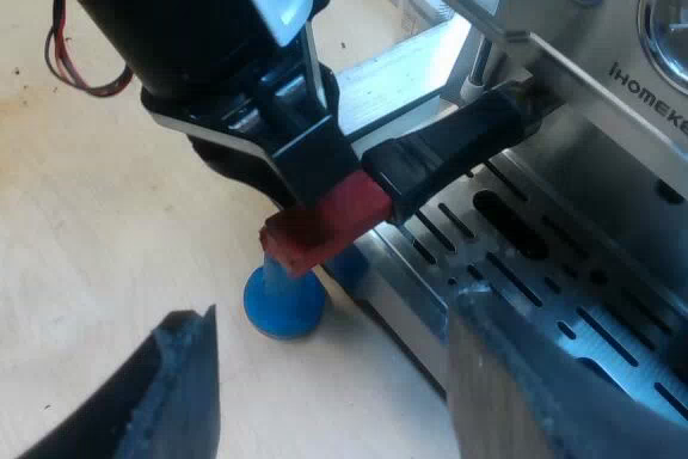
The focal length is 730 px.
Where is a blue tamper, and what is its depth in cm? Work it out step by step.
Location: (284, 298)
Edges: (246, 287), (321, 315)
Size in pixels = √((321 - 246)² + (315 - 287)²) = 80 px
Physical size ≈ 5.0 cm
Depth = focal length × physical size / size in pixels = 730 × 5.0 / 80 = 45.6 cm
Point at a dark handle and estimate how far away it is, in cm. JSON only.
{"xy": [449, 148], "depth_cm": 29.2}
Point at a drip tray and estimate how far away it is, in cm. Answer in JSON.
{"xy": [521, 244], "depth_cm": 43.8}
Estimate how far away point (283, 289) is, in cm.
42.5
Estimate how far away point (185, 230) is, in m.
0.494
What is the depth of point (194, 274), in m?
0.474
